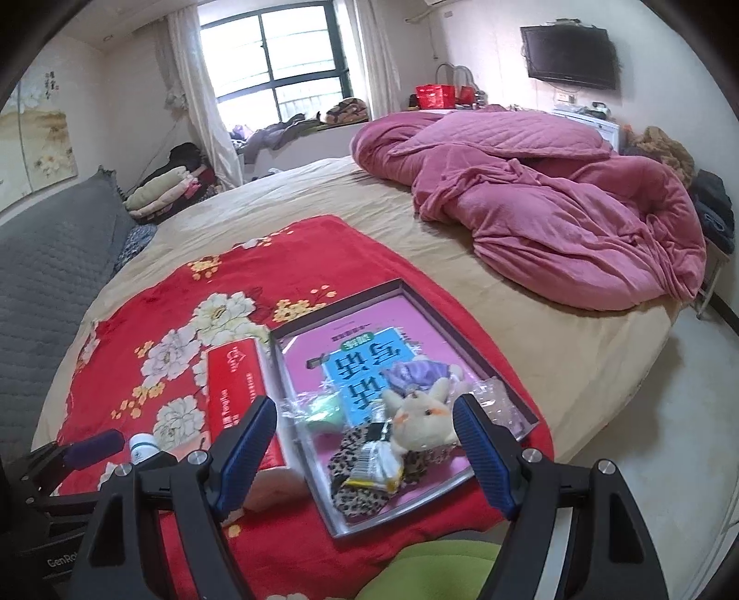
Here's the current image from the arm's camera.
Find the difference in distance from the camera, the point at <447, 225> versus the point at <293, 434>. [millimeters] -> 371 millimeters
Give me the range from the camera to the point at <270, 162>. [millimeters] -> 2449 millimeters
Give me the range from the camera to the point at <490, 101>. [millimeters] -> 1890 millimeters
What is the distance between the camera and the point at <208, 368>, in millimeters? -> 290 millimeters
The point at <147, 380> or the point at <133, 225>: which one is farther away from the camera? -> the point at <133, 225>
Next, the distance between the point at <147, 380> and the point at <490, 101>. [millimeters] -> 3103 millimeters
